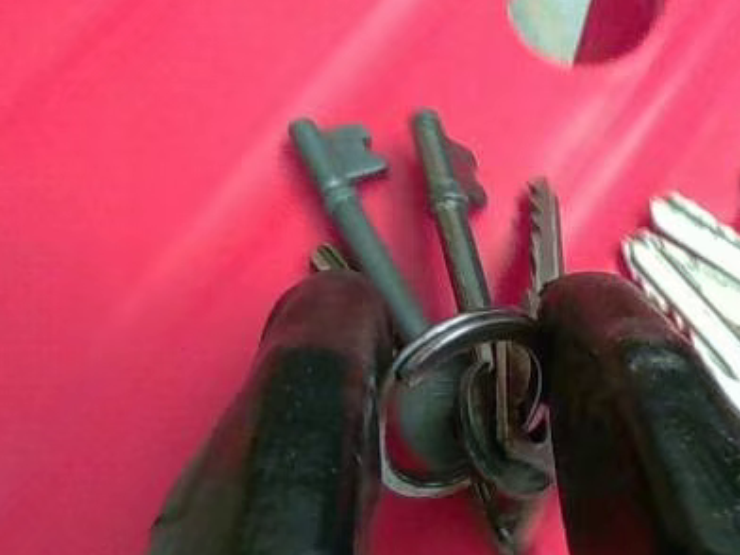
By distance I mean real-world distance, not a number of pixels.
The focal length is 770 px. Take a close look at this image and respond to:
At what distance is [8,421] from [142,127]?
5.2 centimetres

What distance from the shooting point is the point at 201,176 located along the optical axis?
0.429ft

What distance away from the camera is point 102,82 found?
13.7 cm

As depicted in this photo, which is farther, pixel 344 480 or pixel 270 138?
pixel 270 138

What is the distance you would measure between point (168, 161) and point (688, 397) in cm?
9.6

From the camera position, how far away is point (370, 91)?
0.444ft

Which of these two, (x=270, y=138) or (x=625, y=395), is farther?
(x=270, y=138)

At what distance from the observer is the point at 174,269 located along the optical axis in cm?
12.5

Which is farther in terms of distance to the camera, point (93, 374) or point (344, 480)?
point (93, 374)

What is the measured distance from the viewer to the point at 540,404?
11.2 cm

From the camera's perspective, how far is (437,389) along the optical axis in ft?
0.386

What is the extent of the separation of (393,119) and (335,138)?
0.012 meters

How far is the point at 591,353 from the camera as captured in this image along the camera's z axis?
0.261 feet

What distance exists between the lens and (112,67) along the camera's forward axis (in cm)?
13.8

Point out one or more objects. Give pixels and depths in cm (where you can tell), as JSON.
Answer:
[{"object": "key ring", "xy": [454, 401]}, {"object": "red stool", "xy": [102, 148], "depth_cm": 13.2}]

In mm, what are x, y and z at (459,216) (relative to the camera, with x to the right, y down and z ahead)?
(15, -10, 127)

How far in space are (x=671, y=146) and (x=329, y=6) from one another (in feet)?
0.215

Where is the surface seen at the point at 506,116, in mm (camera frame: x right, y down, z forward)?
(24, -28, 132)
